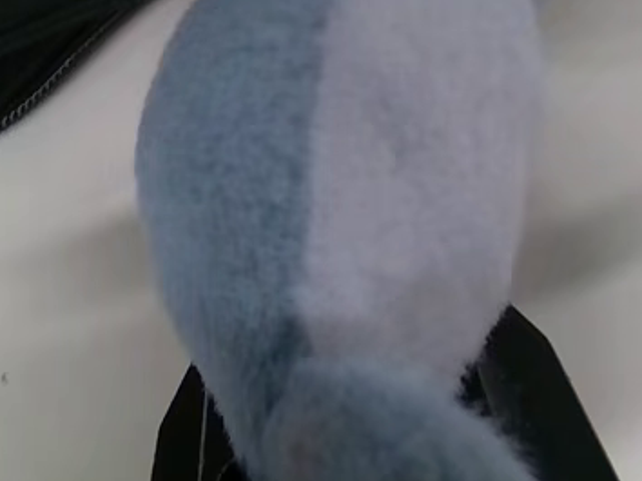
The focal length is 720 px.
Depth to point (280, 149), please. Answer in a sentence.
Point (280, 149) has a depth from the camera of 6.2 cm.
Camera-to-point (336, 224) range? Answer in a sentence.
Looking through the camera, point (336, 224) is about 6.1 cm away.
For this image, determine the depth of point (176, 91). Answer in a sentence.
The camera is separated from point (176, 91) by 6.8 cm.
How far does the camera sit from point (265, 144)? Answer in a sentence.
The camera is separated from point (265, 144) by 6.2 cm.
